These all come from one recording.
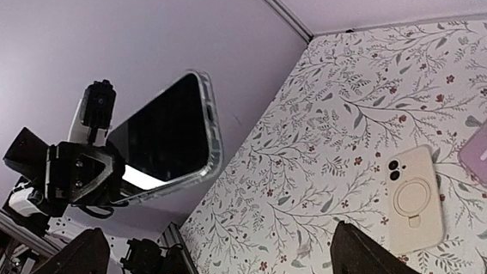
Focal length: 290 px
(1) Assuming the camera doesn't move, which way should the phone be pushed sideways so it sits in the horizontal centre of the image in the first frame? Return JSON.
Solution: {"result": "left"}
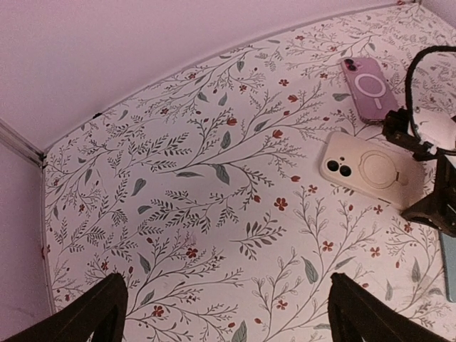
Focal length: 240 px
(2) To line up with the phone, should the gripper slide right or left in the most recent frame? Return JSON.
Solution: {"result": "right"}
